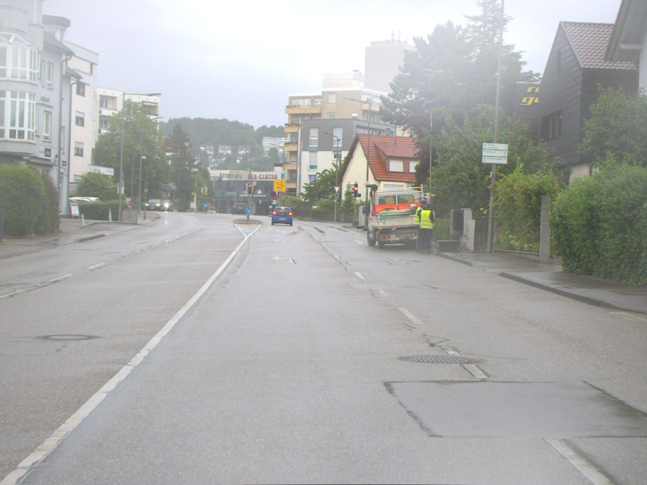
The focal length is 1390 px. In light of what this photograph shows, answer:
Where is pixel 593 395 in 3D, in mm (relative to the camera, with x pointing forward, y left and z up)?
(11736, -2296, -1290)

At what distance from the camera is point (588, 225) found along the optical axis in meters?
29.1

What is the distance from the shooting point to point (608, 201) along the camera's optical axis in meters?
27.6

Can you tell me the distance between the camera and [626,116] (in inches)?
1203

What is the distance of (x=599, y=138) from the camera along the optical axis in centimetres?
3089

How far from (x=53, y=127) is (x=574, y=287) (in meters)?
56.7

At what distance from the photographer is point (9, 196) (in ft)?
185

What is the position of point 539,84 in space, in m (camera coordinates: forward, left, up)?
(68.13, -10.65, 7.73)

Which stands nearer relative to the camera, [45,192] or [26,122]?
[45,192]

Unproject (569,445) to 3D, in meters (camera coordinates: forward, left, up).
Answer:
(9.24, -1.64, -1.35)

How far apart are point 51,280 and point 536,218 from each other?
53.7 ft

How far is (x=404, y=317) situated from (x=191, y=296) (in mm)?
4983

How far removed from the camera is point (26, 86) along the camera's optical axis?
2742 inches

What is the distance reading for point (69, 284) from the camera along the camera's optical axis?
86.1 ft

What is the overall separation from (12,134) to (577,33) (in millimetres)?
29097

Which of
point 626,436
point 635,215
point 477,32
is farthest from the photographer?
point 477,32

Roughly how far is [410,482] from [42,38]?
6750 cm

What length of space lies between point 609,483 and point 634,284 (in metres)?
19.6

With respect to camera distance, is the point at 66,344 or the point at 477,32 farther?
the point at 477,32

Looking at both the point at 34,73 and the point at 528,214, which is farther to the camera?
the point at 34,73

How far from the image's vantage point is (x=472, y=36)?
71.2 metres

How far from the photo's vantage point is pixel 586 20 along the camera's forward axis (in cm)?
5785

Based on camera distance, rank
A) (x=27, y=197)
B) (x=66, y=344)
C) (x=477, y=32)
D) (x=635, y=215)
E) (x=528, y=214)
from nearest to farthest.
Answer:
(x=66, y=344) → (x=635, y=215) → (x=528, y=214) → (x=27, y=197) → (x=477, y=32)
